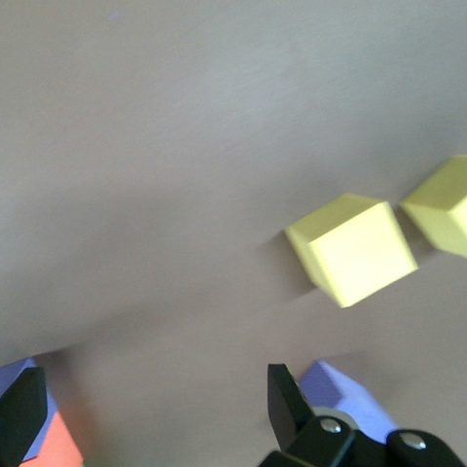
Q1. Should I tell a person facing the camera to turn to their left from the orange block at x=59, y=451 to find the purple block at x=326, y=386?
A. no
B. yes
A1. B

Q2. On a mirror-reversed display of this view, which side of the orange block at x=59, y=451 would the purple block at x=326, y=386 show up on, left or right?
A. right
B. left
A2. B

